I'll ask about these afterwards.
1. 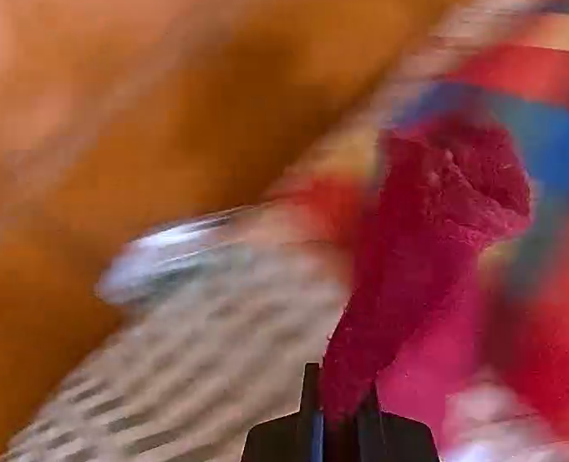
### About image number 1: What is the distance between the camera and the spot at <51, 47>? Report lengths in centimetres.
The depth is 34.3cm.

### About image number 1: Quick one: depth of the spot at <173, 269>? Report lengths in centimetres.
The camera is 43.3cm from the spot at <173, 269>.

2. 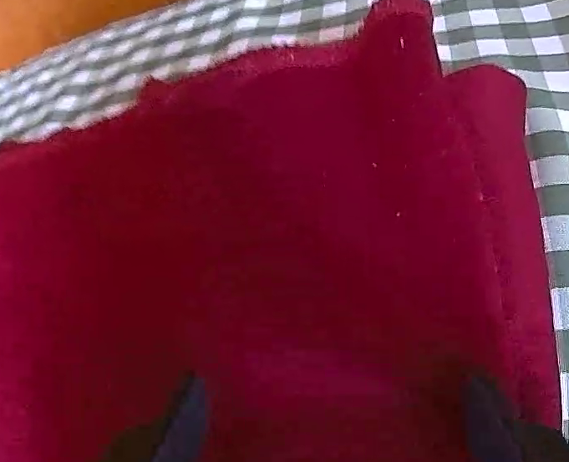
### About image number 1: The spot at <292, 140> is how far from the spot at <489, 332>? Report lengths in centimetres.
About 29.3cm, straight-line.

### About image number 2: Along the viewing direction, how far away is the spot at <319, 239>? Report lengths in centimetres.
About 16.3cm.

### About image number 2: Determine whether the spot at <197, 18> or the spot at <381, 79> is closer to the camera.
The spot at <381, 79>, it seems.

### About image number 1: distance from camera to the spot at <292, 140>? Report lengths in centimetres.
Looks like 46.8cm.

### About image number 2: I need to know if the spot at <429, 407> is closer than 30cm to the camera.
yes

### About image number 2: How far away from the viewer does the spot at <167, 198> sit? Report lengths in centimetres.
Estimated at 20.1cm.

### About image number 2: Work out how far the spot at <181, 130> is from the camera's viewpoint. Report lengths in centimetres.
About 21.4cm from the camera.

